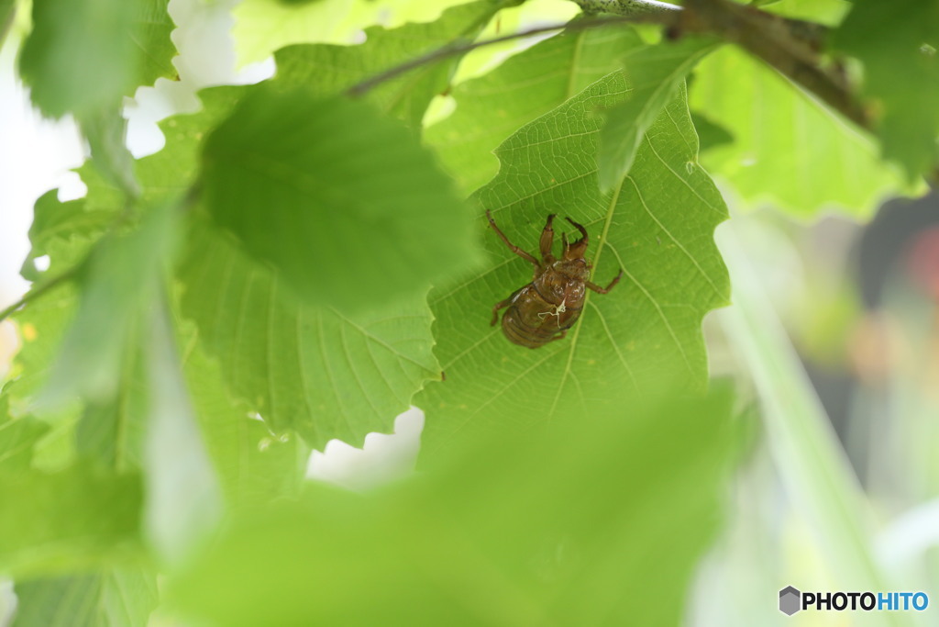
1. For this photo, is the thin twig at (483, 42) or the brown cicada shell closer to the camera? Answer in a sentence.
For the thin twig at (483, 42) versus the brown cicada shell, closer to the camera is the thin twig.
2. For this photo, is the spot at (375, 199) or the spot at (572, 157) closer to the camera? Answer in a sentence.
For the spot at (375, 199) versus the spot at (572, 157), closer to the camera is the spot at (375, 199).
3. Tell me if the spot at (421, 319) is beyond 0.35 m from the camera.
nope
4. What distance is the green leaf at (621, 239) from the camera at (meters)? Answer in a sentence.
The distance from the camera to the green leaf at (621, 239) is 0.22 m.
